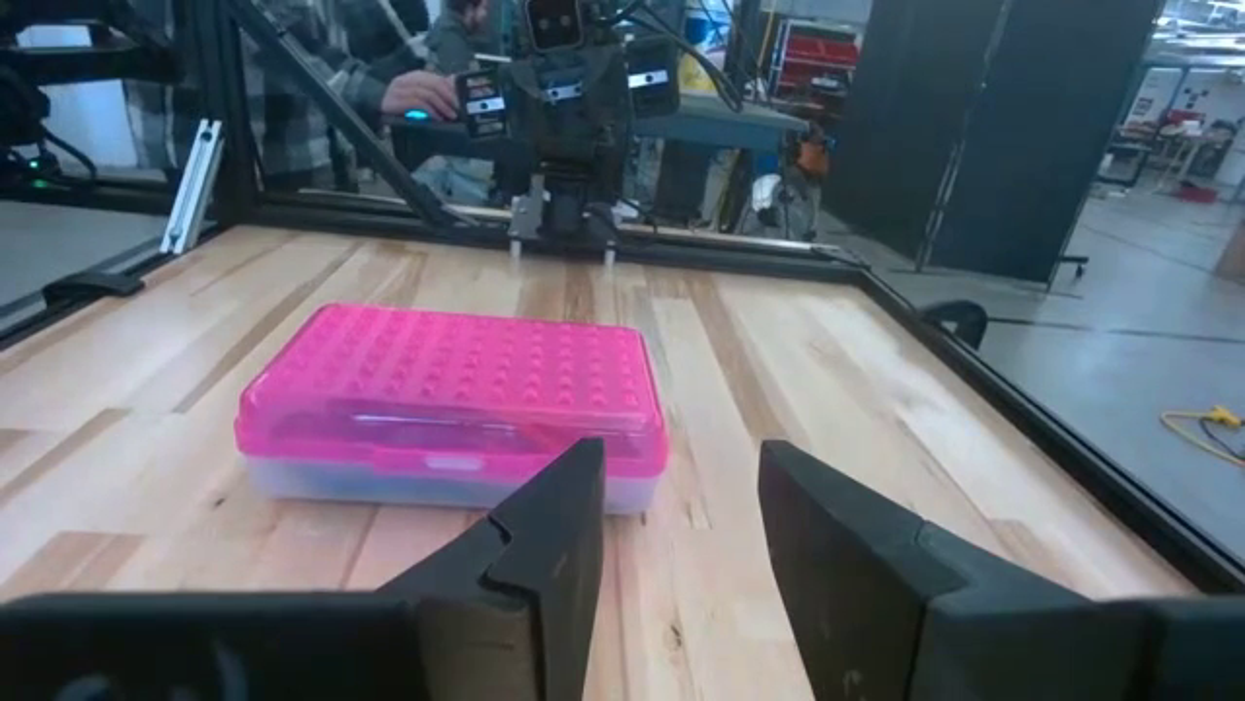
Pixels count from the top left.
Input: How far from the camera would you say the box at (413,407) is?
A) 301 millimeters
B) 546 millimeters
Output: A
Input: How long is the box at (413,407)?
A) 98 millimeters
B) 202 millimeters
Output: B
